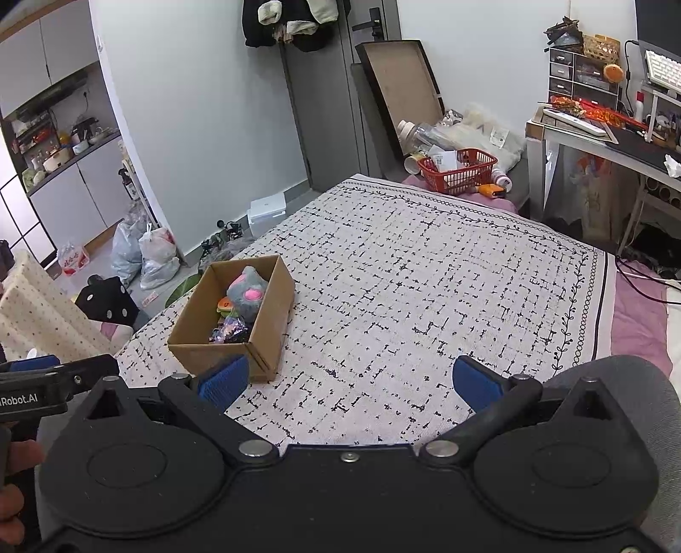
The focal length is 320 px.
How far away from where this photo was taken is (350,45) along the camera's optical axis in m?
1.138

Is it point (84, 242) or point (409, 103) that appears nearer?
point (409, 103)

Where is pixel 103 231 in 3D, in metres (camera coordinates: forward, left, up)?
(1.971, 1.986, 0.402)

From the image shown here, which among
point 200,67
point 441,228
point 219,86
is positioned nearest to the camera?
point 441,228

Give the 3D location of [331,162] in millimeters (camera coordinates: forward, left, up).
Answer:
(1711, 103, 671)

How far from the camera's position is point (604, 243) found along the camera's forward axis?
75.2cm

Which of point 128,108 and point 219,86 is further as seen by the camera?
point 219,86

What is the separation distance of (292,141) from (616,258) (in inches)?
67.34

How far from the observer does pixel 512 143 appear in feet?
3.091

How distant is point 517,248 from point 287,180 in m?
1.532

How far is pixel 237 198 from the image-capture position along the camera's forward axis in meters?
1.616

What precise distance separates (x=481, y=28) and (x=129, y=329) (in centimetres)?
173.4

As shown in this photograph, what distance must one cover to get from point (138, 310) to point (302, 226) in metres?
1.097

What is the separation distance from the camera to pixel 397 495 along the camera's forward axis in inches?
1.75

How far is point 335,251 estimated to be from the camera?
66.7 cm

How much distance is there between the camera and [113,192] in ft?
6.345

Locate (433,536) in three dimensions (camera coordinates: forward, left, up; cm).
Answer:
(3.5, -1.2, -3.8)

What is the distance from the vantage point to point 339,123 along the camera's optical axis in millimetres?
1491

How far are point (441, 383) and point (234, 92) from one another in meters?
1.598

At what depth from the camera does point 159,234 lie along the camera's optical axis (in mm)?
1383

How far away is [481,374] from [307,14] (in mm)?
1444

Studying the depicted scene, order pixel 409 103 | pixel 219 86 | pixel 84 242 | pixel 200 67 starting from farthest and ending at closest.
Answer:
pixel 84 242 > pixel 219 86 > pixel 200 67 > pixel 409 103

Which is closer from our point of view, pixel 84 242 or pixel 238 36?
pixel 238 36
